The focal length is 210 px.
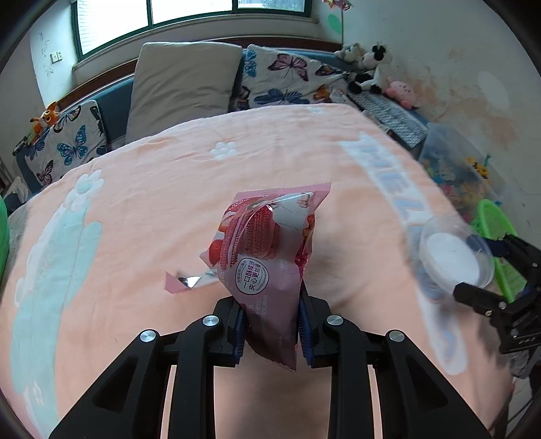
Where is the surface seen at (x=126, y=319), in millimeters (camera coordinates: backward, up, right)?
(-147, -84, -134)

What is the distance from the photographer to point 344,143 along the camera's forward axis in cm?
30.9

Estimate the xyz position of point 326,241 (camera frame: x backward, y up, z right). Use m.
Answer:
(-0.200, -0.011, 0.056)

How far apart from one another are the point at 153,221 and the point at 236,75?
94.6 centimetres

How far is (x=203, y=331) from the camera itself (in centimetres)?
7.2

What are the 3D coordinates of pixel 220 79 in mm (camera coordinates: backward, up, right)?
(-743, 678, -221)

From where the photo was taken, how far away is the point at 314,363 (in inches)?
2.58

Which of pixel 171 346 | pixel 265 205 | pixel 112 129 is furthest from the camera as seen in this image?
pixel 112 129

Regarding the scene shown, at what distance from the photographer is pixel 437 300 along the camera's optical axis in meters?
0.163

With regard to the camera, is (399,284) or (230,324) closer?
(230,324)

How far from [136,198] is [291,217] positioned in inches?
8.66

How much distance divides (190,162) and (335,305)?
0.830 ft

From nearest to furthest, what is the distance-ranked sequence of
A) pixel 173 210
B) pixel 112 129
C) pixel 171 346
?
pixel 171 346
pixel 173 210
pixel 112 129

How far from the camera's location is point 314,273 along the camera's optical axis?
18.0 cm

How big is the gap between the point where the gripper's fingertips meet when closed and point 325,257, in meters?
0.079

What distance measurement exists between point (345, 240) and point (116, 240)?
25.4 centimetres

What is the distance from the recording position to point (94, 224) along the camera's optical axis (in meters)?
0.204

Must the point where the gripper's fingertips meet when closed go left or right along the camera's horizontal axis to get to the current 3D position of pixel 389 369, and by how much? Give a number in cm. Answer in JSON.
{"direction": "right", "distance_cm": 4.3}

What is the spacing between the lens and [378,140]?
1.069ft

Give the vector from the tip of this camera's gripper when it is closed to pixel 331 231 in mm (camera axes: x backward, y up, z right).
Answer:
(-76, 33, 64)

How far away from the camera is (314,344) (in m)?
0.070

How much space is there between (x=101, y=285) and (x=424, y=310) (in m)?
0.339

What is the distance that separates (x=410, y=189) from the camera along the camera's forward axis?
256mm

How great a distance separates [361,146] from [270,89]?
74.4cm

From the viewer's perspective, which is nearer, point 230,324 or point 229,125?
point 230,324

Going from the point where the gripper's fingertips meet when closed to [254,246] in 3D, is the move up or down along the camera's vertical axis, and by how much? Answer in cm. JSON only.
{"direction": "up", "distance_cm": 2.6}
